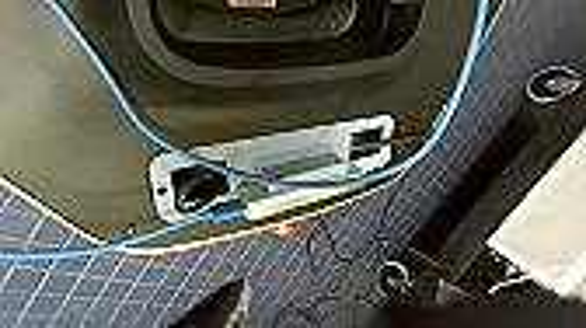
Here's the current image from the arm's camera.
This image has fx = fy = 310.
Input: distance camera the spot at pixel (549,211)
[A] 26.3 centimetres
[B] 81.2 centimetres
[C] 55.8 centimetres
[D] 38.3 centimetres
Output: [B]
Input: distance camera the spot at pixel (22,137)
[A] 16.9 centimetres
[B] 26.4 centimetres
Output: [A]
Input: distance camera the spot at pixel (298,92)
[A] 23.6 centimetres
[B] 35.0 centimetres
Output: [A]
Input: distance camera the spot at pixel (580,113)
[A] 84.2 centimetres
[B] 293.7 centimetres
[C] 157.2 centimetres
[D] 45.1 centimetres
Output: [A]
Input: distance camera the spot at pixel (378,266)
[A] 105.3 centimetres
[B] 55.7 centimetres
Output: [A]
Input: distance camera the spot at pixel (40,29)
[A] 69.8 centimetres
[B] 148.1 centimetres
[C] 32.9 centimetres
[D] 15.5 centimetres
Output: [D]
